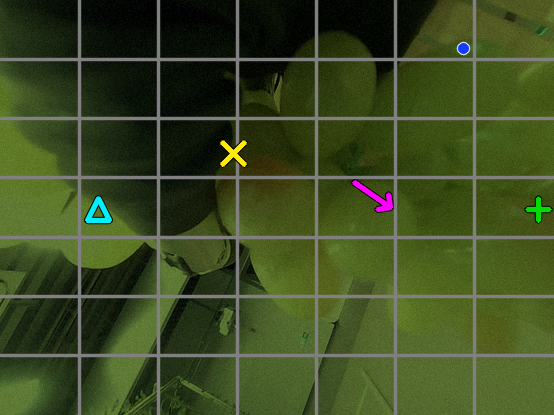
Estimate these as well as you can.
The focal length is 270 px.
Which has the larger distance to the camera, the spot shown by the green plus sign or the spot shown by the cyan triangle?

The spot shown by the cyan triangle

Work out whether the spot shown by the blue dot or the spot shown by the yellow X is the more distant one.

The spot shown by the yellow X

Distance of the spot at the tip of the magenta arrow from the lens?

7.1 cm

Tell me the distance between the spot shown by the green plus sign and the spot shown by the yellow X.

8.1 cm

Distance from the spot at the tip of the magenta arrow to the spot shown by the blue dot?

3.9 cm

